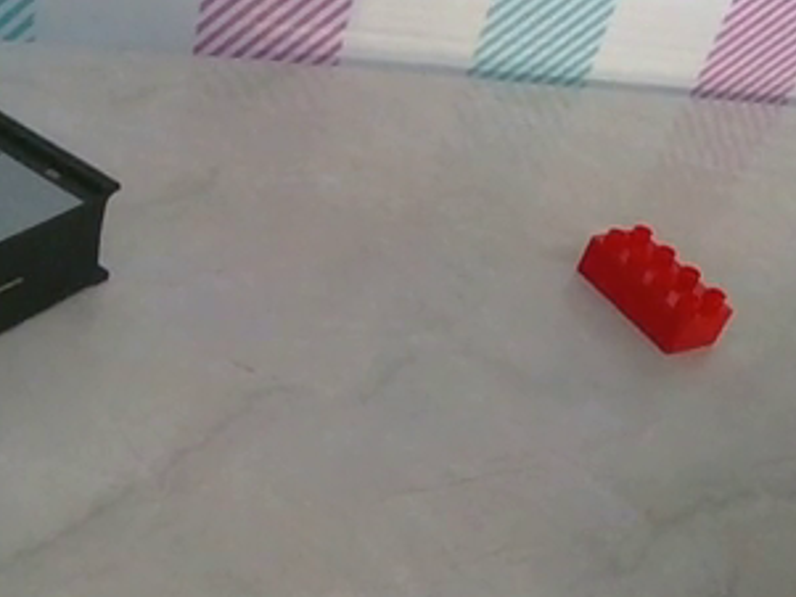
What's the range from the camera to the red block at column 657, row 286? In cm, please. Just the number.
45.2

